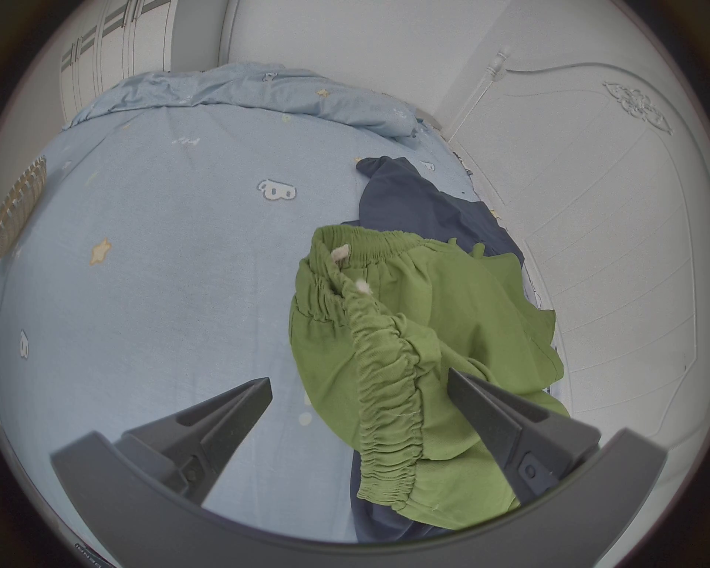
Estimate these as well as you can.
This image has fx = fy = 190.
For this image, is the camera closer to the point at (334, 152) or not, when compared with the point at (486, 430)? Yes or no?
no
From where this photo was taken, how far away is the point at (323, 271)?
approx. 11.4 cm
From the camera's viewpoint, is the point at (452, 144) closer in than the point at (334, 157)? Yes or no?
no
